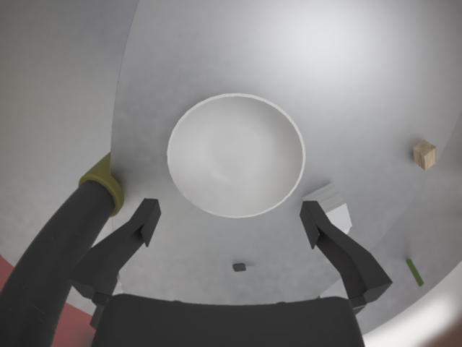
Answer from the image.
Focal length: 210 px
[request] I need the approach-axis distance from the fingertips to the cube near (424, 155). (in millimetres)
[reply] ~100 mm
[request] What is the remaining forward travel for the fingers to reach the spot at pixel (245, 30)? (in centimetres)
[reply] ~13.7 cm
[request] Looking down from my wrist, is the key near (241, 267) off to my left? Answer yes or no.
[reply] No
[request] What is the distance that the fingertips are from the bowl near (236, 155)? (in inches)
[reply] ~5.4 in
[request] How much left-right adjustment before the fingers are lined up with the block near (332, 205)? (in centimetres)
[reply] Right: 13.6 cm
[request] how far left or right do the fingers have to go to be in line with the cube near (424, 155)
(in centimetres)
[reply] Right: 30.4 cm
